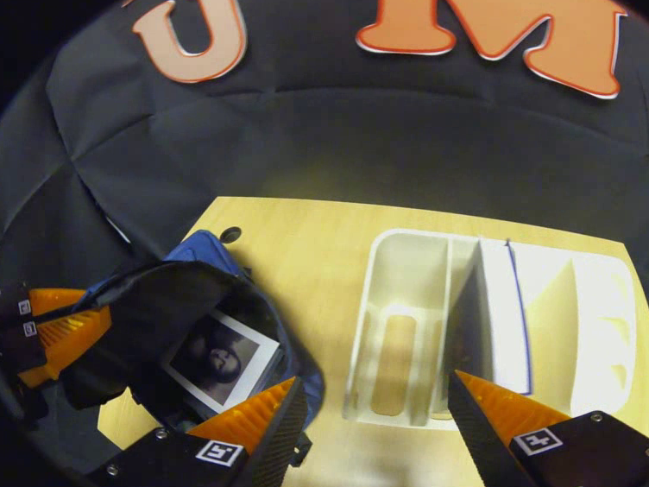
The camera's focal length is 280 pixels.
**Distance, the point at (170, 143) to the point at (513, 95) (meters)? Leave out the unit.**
0.681

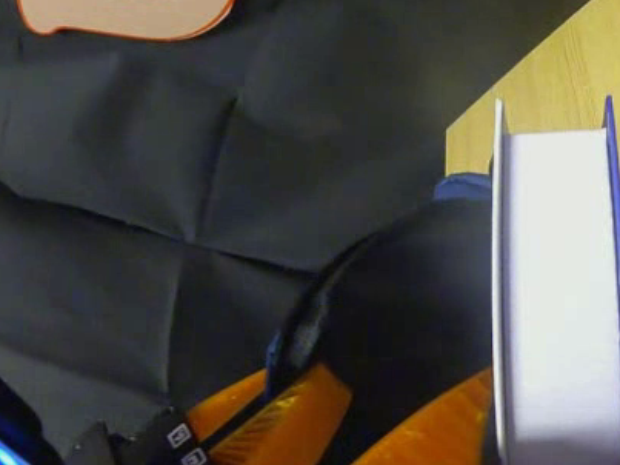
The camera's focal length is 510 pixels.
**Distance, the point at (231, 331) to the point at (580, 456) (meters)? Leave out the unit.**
0.803

